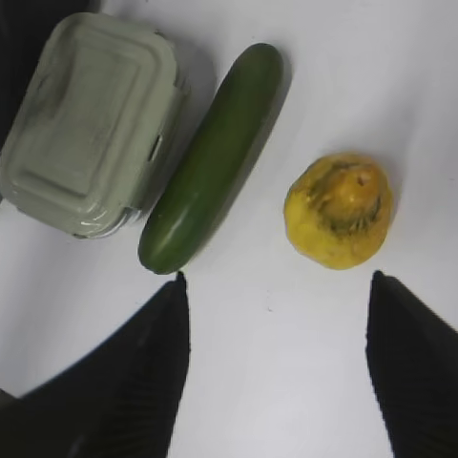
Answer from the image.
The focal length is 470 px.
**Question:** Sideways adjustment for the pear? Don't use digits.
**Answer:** right by four centimetres

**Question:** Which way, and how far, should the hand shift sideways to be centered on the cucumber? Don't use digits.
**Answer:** left by four centimetres

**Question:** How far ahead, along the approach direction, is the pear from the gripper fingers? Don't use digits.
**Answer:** fourteen centimetres

